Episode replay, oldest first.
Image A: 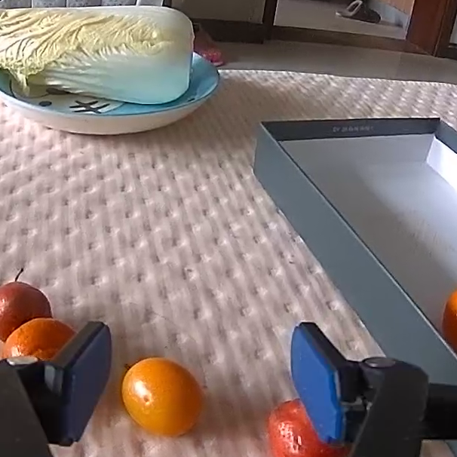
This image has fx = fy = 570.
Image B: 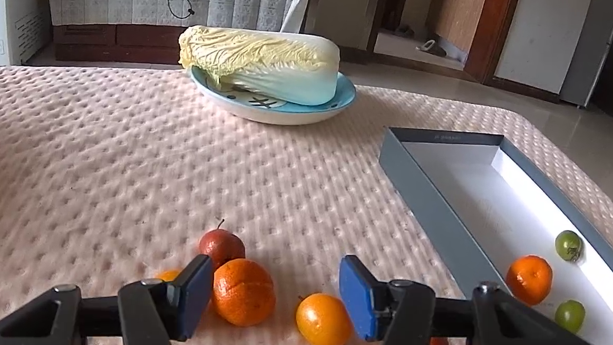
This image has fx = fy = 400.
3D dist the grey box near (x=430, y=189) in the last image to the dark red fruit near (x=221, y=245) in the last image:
17.8 cm
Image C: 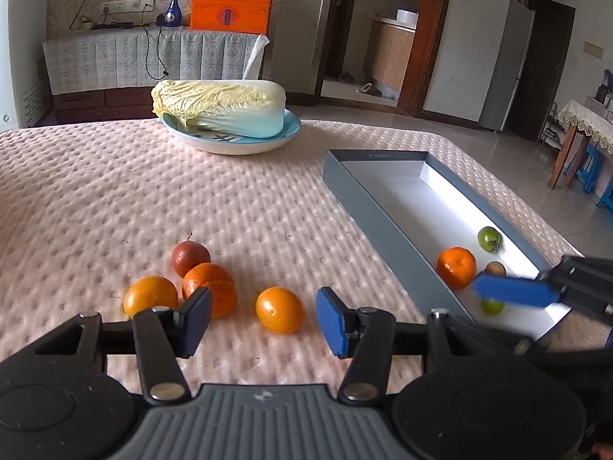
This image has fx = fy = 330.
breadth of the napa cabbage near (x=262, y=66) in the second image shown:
7.4 cm
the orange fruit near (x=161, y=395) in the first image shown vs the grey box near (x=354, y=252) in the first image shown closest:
the orange fruit
